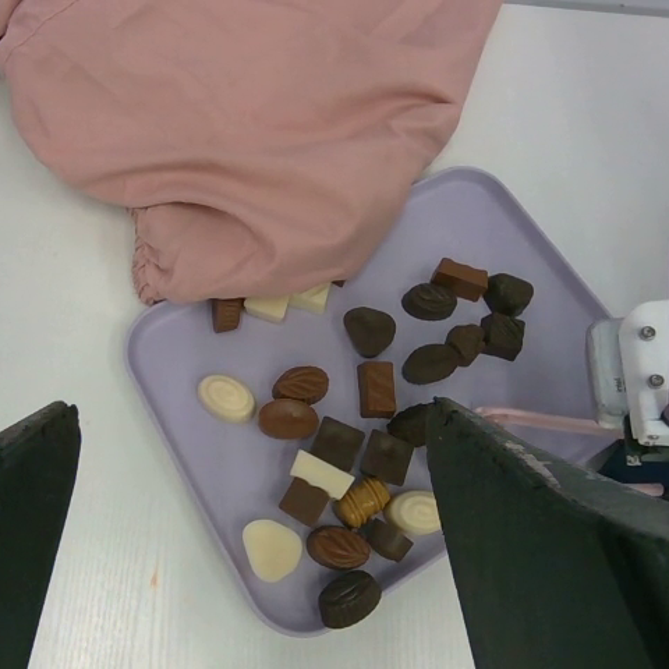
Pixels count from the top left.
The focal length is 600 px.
how far is the hand from the chocolate at (375,389) at the finger tips
Options: 24.2 cm | 45.0 cm
24.2 cm
